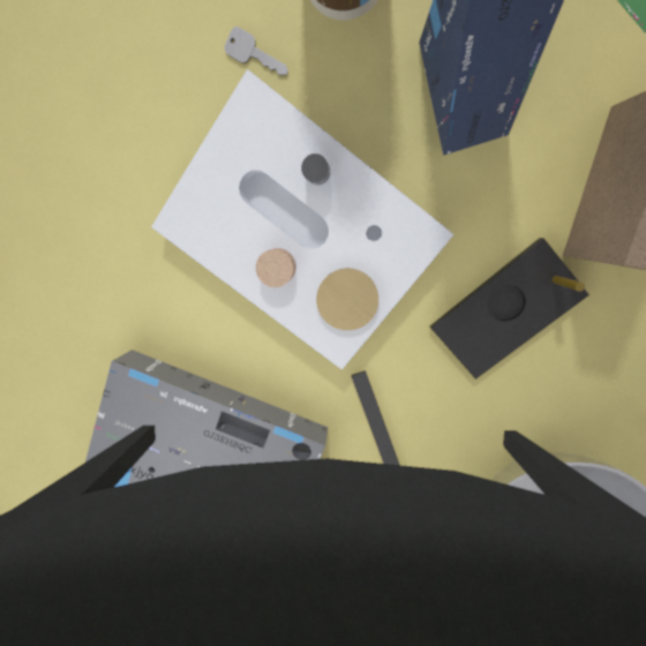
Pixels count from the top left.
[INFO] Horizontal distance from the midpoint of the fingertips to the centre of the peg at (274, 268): 6.4cm
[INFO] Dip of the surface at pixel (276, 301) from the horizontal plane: 0 deg
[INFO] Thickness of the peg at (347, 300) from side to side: 5.2cm
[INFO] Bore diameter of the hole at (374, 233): 1.3cm
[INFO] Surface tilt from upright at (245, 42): 90 deg
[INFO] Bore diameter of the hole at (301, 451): 1.8cm
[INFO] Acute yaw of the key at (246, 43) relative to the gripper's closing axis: 29 deg
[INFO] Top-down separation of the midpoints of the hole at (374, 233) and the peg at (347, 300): 5.8cm
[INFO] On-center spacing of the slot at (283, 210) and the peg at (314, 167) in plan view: 4.0cm
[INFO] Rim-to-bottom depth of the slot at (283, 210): 1.9cm
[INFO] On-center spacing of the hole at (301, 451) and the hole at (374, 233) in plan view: 20.4cm
